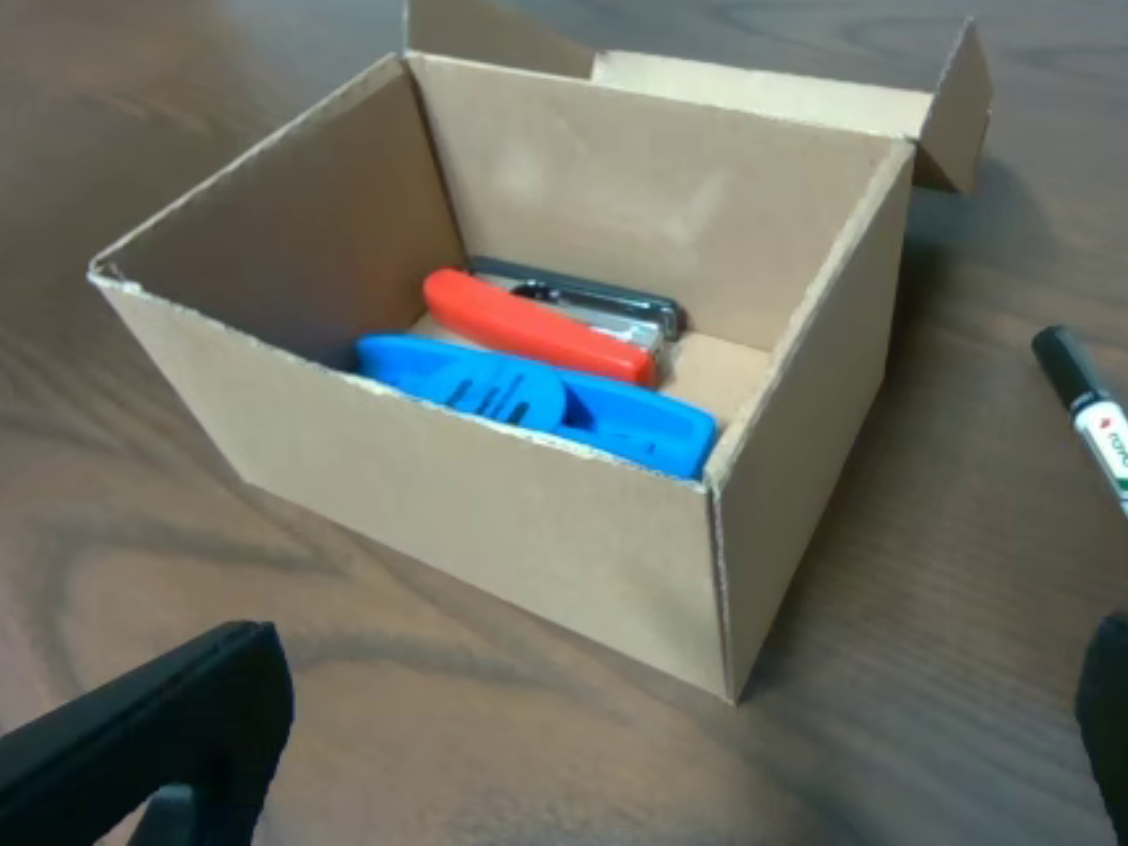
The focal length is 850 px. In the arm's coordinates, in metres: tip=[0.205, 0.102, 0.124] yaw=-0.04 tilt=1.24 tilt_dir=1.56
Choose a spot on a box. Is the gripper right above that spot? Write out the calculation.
Box: pixel (695, 181)
Spot straight below the gripper: below the image
Error right in the image ≈ 0.000 m
Error up in the image ≈ 0.201 m
Image right, in the arm's axes = (cos(yaw), sin(yaw)) = (cos(-0.04), sin(-0.04)) = (0.999, -0.040)
Image up, in the arm's axes = (-sin(yaw), cos(yaw)) = (0.040, 0.999)
Move = error right × image right + error up × image up = 0.000 × (0.999, -0.040) + 0.201 × (0.040, 0.999) = (0.008, 0.201) m
New position = tip + move = (0.205, 0.102) + (0.008, 0.201) = (0.213, 0.303) m
Length of the move = √(0.008² + 0.201²) = 0.201 m
Lined up (within 0.02 m)? 0.201 ≥ 0.02, so no
